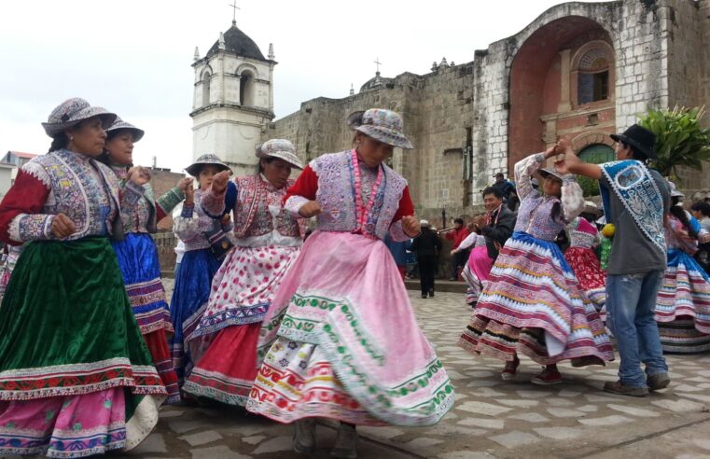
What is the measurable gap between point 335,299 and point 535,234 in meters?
2.53

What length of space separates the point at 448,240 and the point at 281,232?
1279 cm

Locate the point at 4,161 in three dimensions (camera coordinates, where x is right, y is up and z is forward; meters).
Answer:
(-34.62, 6.68, 65.19)

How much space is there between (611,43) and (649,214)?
17296 millimetres

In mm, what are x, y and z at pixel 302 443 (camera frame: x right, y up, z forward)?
(-254, -1041, 3211)

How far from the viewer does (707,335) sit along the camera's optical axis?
668 cm

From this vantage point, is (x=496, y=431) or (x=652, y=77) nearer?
(x=496, y=431)

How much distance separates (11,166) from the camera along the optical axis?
63188 mm

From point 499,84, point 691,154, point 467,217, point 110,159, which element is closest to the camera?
point 110,159

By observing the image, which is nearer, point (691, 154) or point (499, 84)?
point (691, 154)

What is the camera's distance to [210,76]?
39.3m

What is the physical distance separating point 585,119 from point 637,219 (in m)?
17.6

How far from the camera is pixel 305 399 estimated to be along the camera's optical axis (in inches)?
115

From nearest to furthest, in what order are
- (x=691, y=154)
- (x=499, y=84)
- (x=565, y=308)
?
(x=565, y=308) < (x=691, y=154) < (x=499, y=84)

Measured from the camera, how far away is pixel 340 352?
299cm

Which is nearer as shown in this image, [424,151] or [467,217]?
[467,217]

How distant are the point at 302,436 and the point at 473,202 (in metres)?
19.1

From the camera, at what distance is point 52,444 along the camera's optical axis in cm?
301

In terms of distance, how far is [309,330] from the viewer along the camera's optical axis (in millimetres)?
3146

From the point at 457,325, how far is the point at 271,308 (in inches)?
227

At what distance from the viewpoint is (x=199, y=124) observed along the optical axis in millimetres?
40062

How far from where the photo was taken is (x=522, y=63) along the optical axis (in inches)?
843

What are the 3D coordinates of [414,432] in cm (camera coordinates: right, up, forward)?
(33, -112, 363)
